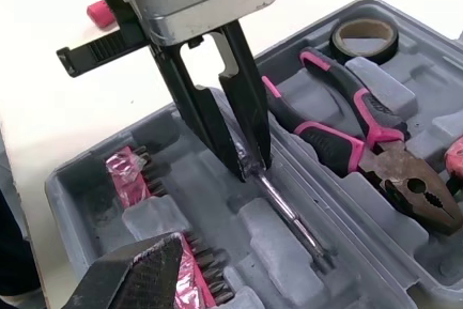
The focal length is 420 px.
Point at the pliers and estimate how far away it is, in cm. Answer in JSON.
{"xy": [405, 179], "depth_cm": 20.2}
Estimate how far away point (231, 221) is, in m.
0.22
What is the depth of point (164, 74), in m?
0.18
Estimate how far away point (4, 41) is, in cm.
38.4
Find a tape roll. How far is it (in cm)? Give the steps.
Position in the image: (369, 39)
Edge pixels: (330, 38), (396, 42)
Size in the image = sqrt((396 - 330)^2 + (42 - 38)^2) = 66 px
True size ≈ 4.3 cm
Depth = focal length * true size / size in the image = 420 * 4.3 / 66 = 27.4 cm
